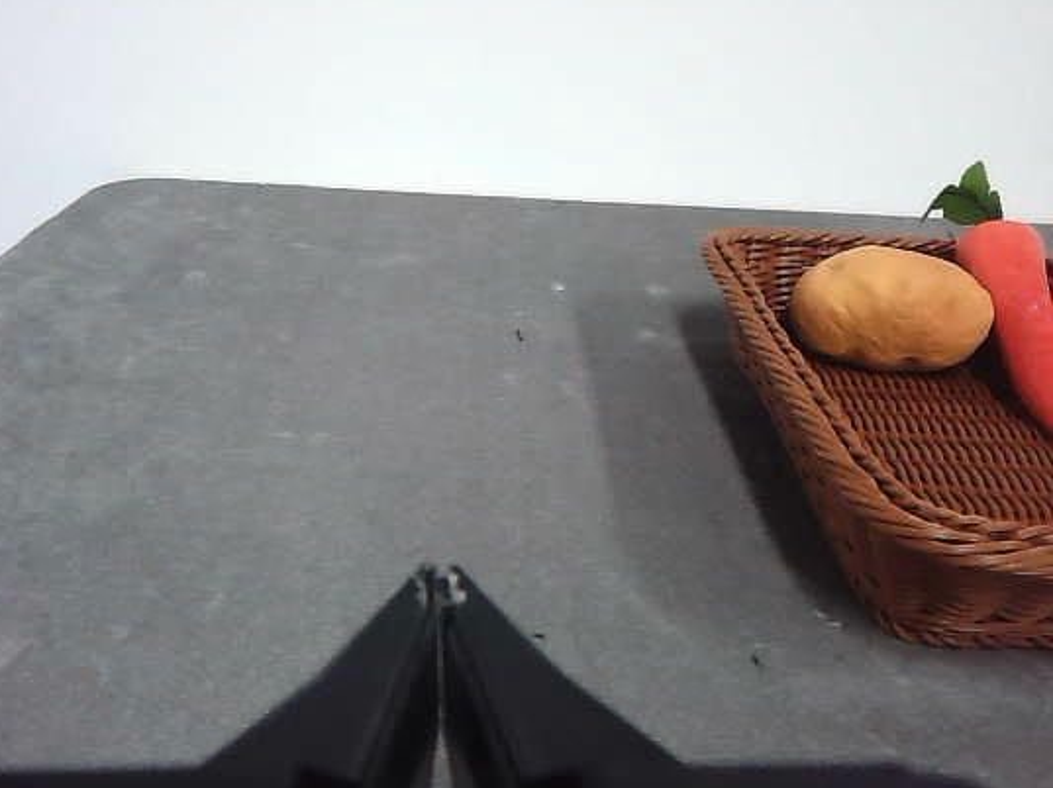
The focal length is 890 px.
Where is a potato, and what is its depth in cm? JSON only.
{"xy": [877, 306], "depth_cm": 44.0}
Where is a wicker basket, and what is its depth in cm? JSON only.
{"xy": [924, 469], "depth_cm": 38.9}
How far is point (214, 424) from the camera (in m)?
0.42
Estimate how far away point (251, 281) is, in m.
0.57
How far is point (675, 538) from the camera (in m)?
0.36
